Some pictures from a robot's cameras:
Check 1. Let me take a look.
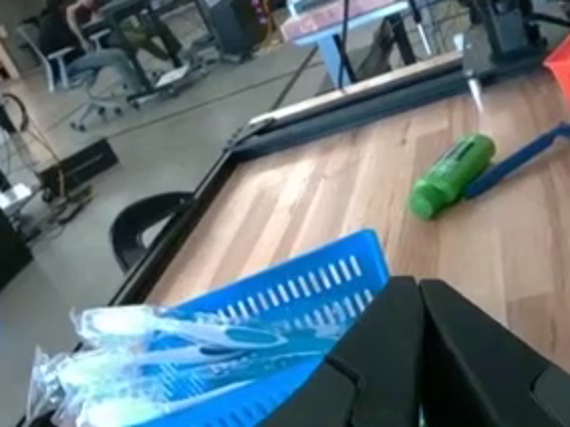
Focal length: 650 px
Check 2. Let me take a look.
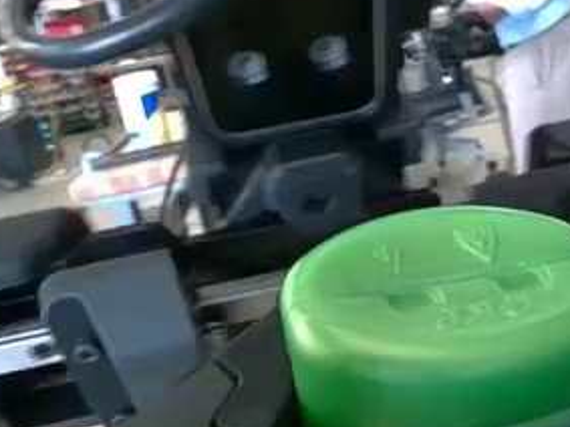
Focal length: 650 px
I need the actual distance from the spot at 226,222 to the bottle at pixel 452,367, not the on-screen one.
I get 115 mm.

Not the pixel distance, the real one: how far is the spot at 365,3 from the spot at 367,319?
103 mm or so.

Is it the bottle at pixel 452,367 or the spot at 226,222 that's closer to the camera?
The bottle at pixel 452,367 sits closer.

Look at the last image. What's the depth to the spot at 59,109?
About 5090 mm.

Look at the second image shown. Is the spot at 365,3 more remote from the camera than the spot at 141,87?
No

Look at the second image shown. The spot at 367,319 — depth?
The depth is 68 mm.

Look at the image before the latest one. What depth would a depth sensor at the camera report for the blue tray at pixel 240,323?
It's 418 mm away.

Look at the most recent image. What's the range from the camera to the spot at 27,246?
The spot at 27,246 sits about 163 mm away.

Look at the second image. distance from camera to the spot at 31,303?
It's roughly 164 mm from the lens.

